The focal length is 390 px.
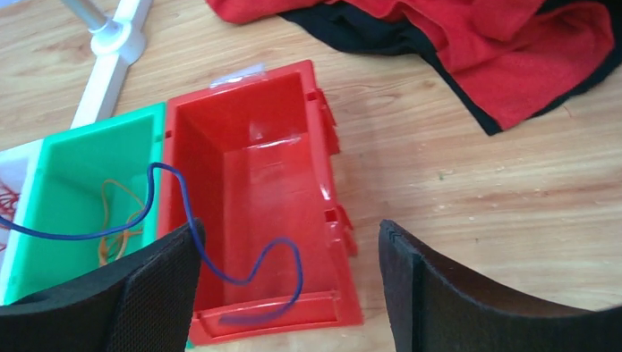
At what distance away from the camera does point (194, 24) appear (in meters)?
0.461

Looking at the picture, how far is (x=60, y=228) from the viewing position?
31.0 cm

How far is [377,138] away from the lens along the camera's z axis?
1.069 feet

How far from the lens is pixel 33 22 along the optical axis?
573 mm

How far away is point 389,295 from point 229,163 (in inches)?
9.81

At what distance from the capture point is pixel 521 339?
0.172ft

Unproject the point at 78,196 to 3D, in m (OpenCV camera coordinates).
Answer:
(-0.206, 0.018, 0.336)

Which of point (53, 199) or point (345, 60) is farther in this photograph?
point (345, 60)

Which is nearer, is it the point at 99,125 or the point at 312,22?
the point at 99,125

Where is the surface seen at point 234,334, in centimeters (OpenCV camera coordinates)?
(-5.1, 10.6, 25.4)

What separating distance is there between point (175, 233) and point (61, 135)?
0.857 ft

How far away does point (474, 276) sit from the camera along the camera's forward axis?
9.3 cm

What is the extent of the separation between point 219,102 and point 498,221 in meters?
0.223

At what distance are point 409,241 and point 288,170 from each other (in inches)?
8.78

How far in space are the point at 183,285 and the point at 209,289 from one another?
0.558 ft

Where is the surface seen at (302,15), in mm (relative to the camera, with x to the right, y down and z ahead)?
(-9, -170, 408)

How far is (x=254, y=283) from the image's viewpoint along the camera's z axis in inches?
11.78

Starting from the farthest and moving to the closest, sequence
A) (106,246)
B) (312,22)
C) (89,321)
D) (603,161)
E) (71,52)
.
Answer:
(71,52), (312,22), (106,246), (603,161), (89,321)

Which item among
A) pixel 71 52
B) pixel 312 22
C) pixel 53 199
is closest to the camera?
pixel 53 199

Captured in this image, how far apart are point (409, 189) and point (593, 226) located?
0.400 feet

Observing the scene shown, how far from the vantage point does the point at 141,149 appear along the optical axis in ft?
1.112

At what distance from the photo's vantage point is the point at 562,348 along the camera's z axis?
4.9 centimetres

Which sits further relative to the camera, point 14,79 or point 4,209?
point 14,79
